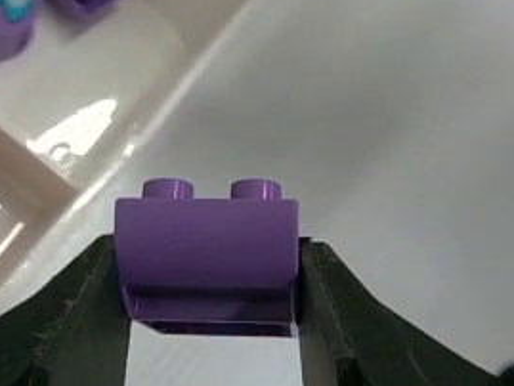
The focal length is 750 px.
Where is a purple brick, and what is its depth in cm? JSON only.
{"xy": [209, 266], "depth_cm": 12.7}
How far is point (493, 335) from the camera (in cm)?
43.9
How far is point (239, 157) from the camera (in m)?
0.398
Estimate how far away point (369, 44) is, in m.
0.449
